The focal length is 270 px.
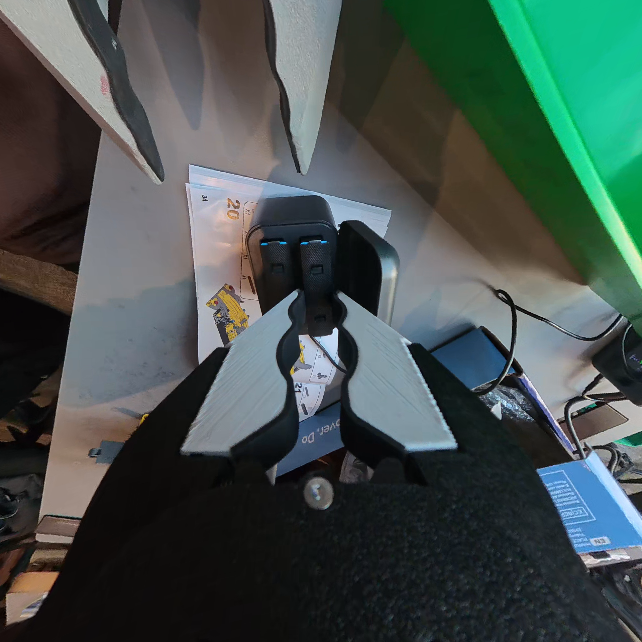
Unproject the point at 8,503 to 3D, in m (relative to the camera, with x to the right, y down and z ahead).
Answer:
(-1.003, 0.585, 0.866)

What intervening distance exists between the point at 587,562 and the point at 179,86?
2.134 meters

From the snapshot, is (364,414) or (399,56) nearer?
(364,414)

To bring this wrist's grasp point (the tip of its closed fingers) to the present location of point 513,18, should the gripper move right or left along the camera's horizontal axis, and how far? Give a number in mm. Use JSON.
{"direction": "right", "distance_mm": 40}

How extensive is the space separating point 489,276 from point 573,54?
0.426ft

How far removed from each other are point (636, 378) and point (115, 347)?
0.491 meters

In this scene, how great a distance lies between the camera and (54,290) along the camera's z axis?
948 millimetres

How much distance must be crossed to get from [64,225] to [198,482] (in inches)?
12.09

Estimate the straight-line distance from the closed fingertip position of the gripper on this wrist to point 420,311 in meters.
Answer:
0.126

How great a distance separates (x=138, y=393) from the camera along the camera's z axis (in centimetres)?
28.8

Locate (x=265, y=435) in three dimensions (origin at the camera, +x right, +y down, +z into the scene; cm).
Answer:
(-1.4, 2.8, 6.7)

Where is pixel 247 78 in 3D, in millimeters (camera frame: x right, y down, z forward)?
(-36, -121, 134)

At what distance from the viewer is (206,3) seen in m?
0.118

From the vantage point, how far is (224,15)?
120 mm

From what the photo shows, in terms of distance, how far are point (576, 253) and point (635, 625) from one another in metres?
3.318

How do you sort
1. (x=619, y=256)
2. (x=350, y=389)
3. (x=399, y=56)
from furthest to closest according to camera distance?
(x=399, y=56), (x=619, y=256), (x=350, y=389)

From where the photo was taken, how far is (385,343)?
0.321ft

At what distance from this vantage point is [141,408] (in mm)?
307

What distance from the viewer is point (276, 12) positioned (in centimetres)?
7.3

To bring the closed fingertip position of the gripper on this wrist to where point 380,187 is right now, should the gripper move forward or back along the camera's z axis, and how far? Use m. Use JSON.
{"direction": "forward", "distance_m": 0.019}

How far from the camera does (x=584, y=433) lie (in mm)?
433

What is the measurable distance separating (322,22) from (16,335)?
127.0cm

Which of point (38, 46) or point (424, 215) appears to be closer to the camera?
point (38, 46)

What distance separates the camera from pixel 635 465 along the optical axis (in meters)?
2.312

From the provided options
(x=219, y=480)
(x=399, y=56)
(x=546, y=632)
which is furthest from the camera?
(x=399, y=56)

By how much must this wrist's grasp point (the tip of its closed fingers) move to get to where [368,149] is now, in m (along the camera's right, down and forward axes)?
(0.028, -0.086, 0.005)

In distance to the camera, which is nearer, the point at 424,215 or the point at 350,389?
the point at 350,389
